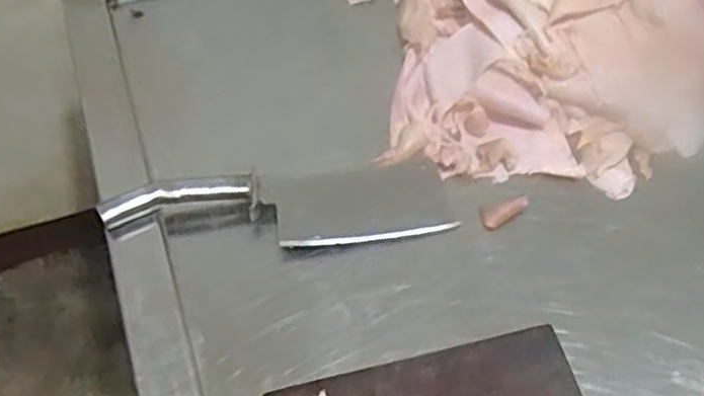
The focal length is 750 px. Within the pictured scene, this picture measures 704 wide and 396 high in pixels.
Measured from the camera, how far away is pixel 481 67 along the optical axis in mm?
826

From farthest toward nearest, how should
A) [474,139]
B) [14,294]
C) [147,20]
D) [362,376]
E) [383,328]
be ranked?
1. [14,294]
2. [147,20]
3. [474,139]
4. [383,328]
5. [362,376]

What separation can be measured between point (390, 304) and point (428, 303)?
0.036m

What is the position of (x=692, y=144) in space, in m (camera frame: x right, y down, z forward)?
(0.378, -0.060, 0.803)

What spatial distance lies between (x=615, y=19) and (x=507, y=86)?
0.157 meters

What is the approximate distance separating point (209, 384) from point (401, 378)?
168 millimetres

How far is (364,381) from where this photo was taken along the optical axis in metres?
0.617

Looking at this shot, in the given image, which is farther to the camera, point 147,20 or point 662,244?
point 147,20

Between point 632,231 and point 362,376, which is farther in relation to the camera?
point 632,231

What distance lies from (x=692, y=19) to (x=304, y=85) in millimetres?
495

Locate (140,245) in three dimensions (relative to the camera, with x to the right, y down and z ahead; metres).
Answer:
(-0.206, 0.047, 0.747)

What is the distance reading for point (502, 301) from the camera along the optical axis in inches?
27.38

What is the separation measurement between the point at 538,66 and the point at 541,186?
0.433 feet

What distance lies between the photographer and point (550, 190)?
2.528ft

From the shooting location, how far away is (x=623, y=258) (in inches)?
28.67

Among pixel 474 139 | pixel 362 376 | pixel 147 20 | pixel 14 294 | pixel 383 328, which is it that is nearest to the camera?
pixel 362 376

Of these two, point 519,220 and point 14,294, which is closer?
point 519,220

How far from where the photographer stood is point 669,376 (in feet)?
2.092

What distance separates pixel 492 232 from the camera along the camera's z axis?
0.740m

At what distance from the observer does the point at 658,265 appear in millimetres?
722

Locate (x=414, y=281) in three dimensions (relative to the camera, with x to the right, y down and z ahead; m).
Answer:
(0.061, 0.080, 0.711)

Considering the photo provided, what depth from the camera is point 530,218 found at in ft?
2.462

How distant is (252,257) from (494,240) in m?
0.239
